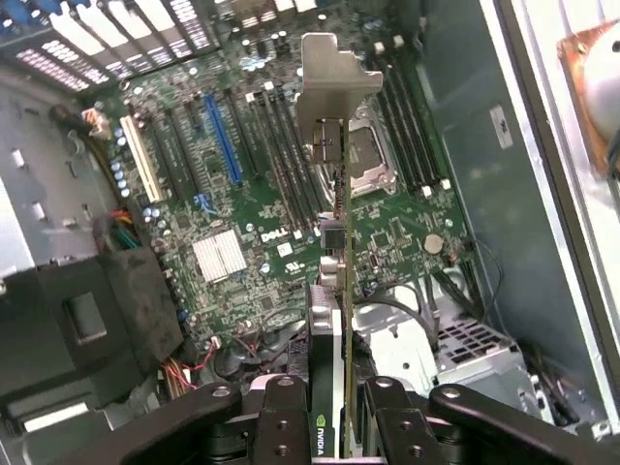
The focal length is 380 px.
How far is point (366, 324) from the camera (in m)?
0.401
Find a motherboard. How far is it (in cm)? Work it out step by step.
Position in the image: (225, 191)
Edge pixels: (132, 213), (428, 111)
Span in pixels = sqrt((428 - 132)^2 + (213 - 111)^2) = 313 px
Actual span: about 31.2 cm
Distance from the camera = focal length * actual span / span in pixels = 380 * 31.2 / 313 = 37.9 cm
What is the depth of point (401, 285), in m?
0.379
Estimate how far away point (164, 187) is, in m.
0.381
